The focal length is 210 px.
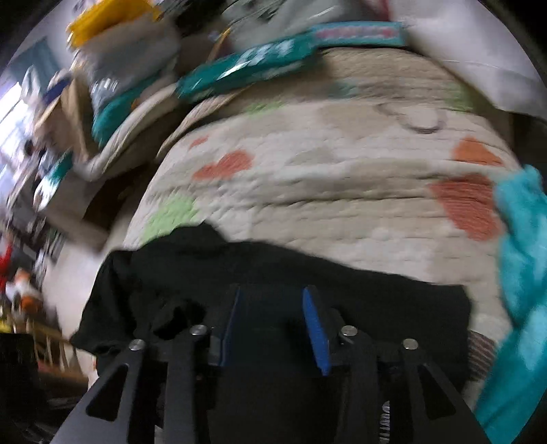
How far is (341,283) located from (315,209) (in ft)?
0.278

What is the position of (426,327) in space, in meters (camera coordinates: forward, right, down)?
(0.100, 0.104, 0.061)

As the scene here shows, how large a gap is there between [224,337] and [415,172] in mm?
216

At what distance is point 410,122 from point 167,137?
52.8 cm

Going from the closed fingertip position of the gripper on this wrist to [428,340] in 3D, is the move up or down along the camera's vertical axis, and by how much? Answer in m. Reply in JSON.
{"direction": "down", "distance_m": 0.033}

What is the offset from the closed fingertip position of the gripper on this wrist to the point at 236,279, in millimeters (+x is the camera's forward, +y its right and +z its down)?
(47, -30, 2)

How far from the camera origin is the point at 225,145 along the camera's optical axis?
1.024 ft

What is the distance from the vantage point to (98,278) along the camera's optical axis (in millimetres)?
199

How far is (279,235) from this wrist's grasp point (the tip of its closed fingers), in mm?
87

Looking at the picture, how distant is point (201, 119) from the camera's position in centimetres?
40.0

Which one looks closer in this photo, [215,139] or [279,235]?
[279,235]

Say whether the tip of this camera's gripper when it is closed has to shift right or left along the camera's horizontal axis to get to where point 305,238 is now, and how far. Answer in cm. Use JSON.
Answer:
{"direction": "right", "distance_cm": 3.3}

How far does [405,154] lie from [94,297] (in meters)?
0.416

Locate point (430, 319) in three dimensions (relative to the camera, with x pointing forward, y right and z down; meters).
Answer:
(0.101, 0.107, 0.057)

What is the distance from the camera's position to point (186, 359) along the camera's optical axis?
57mm

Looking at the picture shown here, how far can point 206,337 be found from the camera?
7.3 cm

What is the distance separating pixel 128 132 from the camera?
38.9cm

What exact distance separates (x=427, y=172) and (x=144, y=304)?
33.2 centimetres

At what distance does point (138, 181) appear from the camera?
3.629ft

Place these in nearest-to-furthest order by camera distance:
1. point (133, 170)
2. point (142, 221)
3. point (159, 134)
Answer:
point (142, 221) → point (159, 134) → point (133, 170)

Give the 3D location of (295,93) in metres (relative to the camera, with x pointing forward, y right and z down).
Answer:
(0.341, 0.050, -0.278)

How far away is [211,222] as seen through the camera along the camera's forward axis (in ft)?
0.783

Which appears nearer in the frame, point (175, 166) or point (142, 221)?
point (142, 221)

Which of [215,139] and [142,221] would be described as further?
[215,139]

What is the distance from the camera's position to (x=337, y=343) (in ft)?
0.226

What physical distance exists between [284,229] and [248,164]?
0.382 feet

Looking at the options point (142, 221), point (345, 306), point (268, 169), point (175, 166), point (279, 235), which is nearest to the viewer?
point (345, 306)
